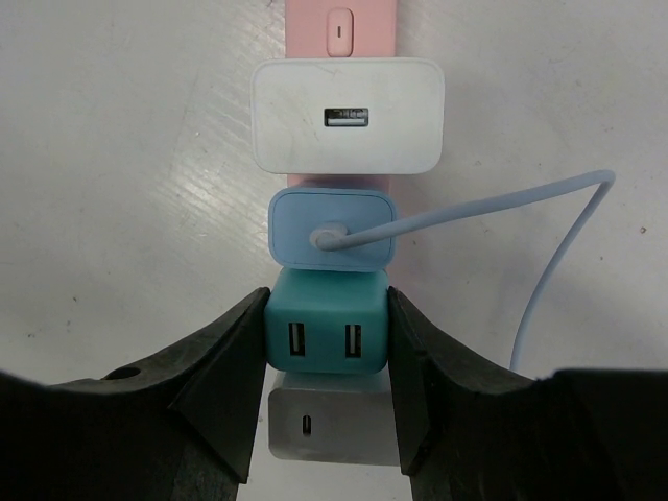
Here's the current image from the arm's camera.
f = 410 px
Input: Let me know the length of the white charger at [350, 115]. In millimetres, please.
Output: Roughly 53 mm
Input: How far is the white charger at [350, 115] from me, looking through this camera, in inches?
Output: Roughly 4.5 in
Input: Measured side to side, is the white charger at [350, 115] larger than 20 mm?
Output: Yes
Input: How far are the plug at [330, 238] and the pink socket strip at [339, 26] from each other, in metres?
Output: Roughly 0.087 m
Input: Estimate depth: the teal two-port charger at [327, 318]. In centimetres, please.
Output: Roughly 12.6 cm
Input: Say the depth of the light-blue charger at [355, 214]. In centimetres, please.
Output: Roughly 13.1 cm
